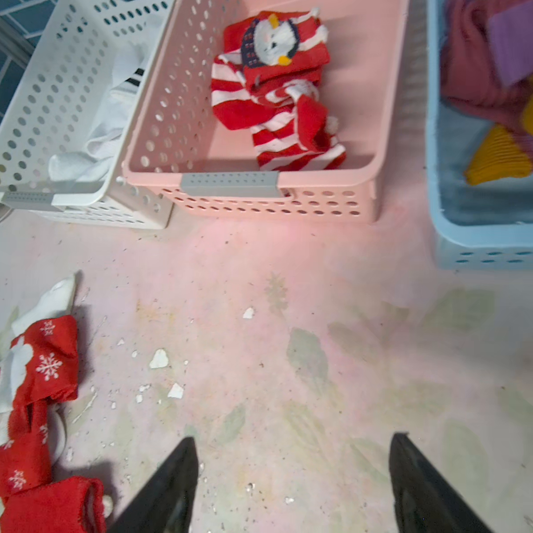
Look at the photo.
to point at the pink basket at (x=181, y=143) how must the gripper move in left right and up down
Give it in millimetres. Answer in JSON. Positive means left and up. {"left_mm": 107, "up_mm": 64}
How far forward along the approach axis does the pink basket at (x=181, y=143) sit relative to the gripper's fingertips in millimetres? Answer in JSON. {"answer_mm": 265}
